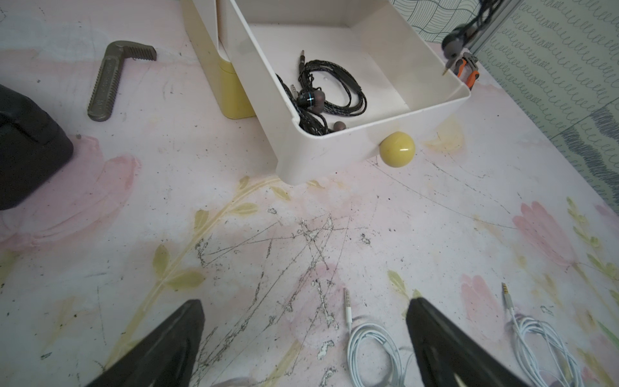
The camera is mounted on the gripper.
**If I want the jaws centered on the white drawer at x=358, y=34 vertically in the wrist view, how far up or down do I go in m?**
up: 0.130

**What lateral correction lines the TCP up with the white drawer in m?**
right: 0.071

**Estimate the distance from the camera to the white drawer. (in m)**
0.293

